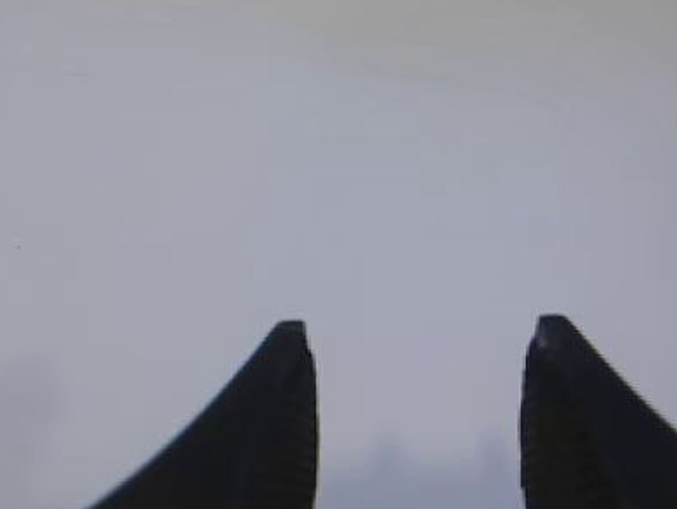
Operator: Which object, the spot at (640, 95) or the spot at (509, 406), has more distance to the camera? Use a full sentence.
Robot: Of the spot at (640, 95) and the spot at (509, 406), the one with the larger depth is the spot at (640, 95).
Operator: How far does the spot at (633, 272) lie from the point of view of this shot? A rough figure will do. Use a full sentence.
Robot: From where the picture was taken, the spot at (633, 272) is about 0.38 m away.
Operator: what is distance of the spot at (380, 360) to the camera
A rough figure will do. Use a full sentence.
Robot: The spot at (380, 360) lies at roughly 0.36 m from the camera.
